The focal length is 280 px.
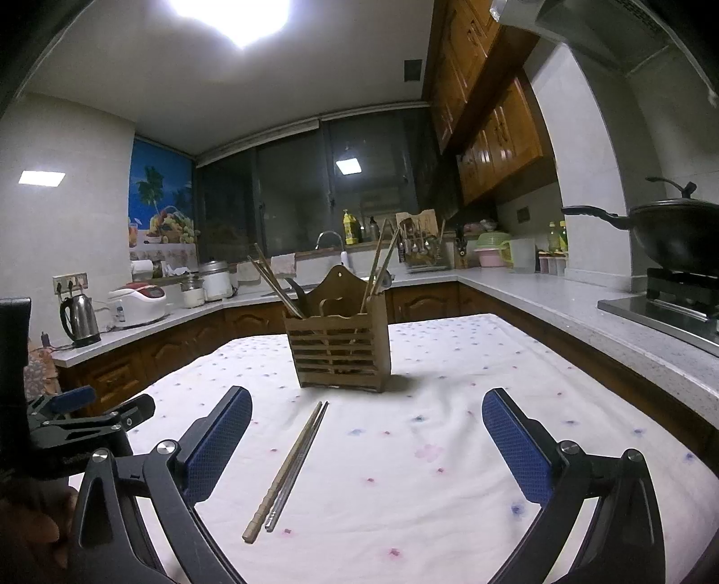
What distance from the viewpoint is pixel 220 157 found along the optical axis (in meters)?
1.955

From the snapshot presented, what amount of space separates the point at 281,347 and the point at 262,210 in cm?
186.5

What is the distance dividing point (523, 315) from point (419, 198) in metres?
1.656

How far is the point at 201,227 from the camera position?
6.841 ft

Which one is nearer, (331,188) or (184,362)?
(184,362)

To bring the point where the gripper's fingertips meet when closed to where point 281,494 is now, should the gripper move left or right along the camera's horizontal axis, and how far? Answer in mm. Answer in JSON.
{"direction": "left", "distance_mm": 71}

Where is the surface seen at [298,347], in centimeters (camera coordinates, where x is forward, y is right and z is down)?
(39.4, -9.8, 5.8)

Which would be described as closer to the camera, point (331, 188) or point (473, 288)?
point (473, 288)

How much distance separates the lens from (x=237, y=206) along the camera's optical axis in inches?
82.39

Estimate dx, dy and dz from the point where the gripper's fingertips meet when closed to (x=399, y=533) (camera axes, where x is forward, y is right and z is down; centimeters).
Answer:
(1.2, 2.2, 11.8)

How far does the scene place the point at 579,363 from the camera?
1.130 feet

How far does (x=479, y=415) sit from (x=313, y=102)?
7.477ft

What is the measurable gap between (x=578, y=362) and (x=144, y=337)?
1403mm

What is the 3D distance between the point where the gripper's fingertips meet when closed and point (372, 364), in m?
0.237

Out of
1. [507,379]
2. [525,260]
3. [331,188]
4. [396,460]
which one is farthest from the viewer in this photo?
[331,188]

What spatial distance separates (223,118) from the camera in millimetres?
1539

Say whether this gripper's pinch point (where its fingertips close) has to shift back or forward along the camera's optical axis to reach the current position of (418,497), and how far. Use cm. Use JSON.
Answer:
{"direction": "forward", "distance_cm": 4.4}

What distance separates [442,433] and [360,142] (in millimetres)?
2281

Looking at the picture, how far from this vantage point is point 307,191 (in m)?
2.069

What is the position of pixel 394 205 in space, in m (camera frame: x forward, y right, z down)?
(2.033, 0.232, -0.790)

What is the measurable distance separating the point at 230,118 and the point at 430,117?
1624 mm

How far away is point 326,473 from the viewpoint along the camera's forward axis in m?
0.214

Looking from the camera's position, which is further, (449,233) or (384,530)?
(449,233)

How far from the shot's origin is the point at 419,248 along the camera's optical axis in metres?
1.646

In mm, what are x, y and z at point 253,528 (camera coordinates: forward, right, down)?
(144, -83, 165)

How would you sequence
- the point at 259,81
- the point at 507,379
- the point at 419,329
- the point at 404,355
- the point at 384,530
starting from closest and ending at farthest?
the point at 384,530, the point at 507,379, the point at 404,355, the point at 419,329, the point at 259,81

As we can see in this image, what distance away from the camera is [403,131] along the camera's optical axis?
75.96 inches
